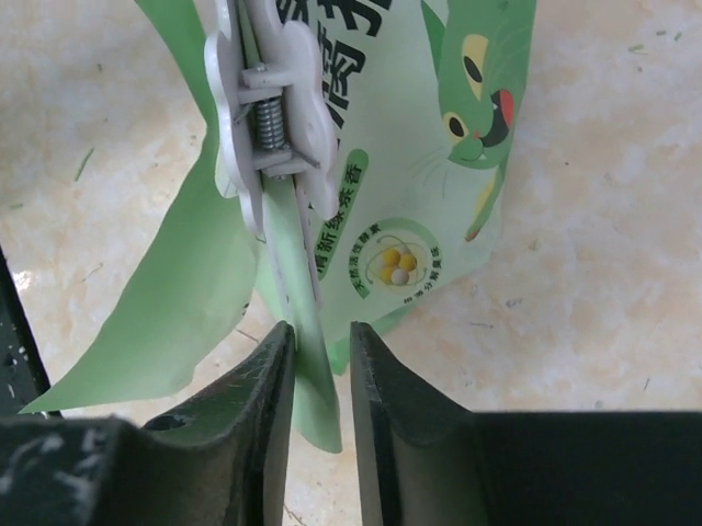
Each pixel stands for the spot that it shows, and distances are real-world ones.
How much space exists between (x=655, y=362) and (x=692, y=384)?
0.079 feet

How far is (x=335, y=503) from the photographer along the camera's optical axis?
0.985ft

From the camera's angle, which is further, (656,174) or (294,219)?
(656,174)

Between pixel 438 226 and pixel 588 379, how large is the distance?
168mm

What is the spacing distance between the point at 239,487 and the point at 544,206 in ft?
0.917

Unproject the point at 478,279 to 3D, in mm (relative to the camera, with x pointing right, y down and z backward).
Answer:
(81, 11, -303)

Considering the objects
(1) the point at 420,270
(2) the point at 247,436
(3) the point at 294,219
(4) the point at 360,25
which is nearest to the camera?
(2) the point at 247,436

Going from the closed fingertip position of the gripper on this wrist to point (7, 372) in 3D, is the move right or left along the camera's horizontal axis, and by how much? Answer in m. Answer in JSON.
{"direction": "left", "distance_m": 0.237}

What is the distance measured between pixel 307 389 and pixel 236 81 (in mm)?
94

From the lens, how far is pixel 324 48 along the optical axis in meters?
0.157

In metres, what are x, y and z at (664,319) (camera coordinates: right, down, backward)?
(0.190, 0.034, -0.291)

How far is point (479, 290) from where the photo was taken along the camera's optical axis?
30.2 cm

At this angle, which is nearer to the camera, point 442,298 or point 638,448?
point 638,448

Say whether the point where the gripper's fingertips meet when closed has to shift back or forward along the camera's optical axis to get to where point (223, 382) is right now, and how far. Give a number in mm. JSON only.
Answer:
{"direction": "back", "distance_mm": 54}

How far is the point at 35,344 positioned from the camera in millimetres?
333

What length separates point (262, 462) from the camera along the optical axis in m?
0.089

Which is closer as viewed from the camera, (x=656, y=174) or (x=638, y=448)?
(x=638, y=448)

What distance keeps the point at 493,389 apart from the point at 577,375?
52 mm

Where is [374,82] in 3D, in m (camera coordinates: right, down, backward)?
(0.008, -0.064, -0.169)

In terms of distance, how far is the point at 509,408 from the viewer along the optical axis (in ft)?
0.968

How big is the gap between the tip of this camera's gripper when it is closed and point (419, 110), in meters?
0.090

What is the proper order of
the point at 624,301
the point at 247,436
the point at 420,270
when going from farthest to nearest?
the point at 624,301 → the point at 420,270 → the point at 247,436

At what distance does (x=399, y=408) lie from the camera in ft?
0.269

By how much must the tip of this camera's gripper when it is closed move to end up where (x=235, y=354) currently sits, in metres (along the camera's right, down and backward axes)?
(-0.069, 0.040, -0.166)

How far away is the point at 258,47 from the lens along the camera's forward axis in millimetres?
114

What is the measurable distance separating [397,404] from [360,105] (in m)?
0.120

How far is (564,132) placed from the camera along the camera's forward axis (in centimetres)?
30.5
